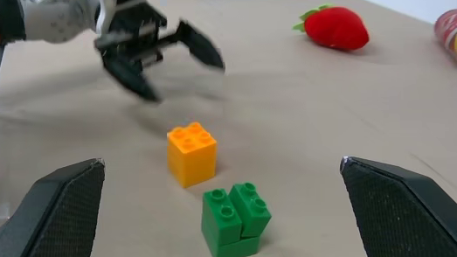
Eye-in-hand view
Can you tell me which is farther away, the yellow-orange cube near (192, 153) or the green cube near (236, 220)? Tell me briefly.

The yellow-orange cube.

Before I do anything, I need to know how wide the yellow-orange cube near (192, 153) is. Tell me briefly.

It's about 4.1 cm across.

